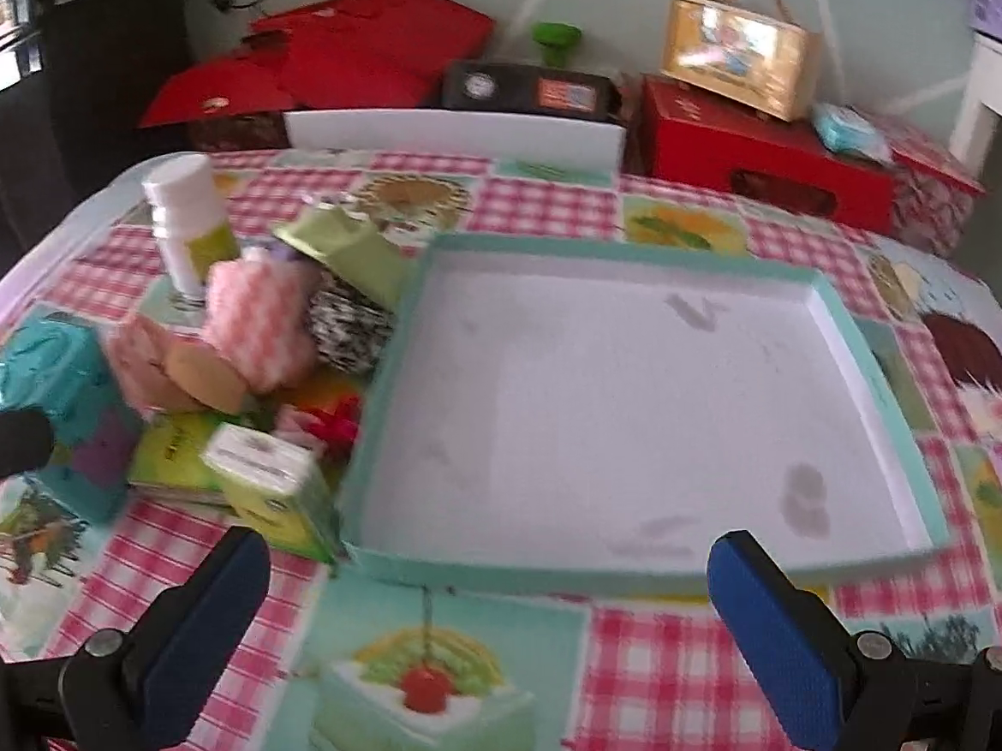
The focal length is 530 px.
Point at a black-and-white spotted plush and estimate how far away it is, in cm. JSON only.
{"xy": [351, 325], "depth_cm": 27.2}
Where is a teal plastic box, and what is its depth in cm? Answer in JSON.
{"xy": [45, 390], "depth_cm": 18.1}
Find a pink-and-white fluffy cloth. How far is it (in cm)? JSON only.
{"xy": [256, 321], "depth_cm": 25.7}
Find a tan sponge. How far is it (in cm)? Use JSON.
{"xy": [210, 377], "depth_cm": 23.9}
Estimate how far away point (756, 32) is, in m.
0.49
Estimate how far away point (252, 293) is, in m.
0.26
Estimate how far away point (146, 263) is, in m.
0.39
